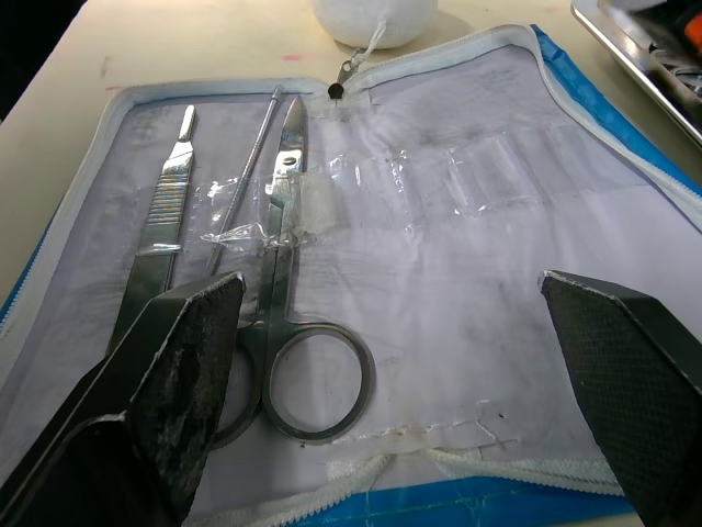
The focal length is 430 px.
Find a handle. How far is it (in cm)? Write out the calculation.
Position in the image: (298, 332)
Edge pixels: (310, 443), (327, 323)
Span in the image = √((327 − 310)² + (443 − 323)²) = 121 px
Physical span ≈ 2.7 cm
Distance from the camera = focal length × physical span ÷ span in the image = 430 × 2.7 ÷ 121 = 9.6 cm
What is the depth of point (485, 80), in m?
0.17
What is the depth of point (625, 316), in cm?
6.9
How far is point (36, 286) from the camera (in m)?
0.10
